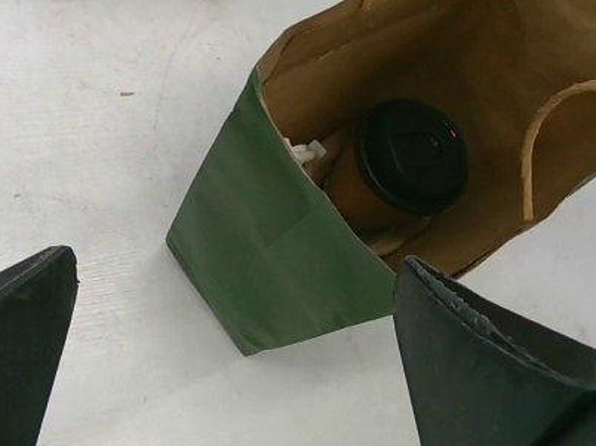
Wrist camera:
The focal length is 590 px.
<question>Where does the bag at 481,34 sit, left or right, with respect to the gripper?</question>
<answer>Right</answer>
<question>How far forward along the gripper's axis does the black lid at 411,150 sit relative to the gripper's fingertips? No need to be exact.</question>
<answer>About 195 millimeters</answer>
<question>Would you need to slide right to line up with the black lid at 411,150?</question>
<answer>Yes</answer>
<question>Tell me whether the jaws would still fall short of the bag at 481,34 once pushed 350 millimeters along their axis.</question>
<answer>No</answer>
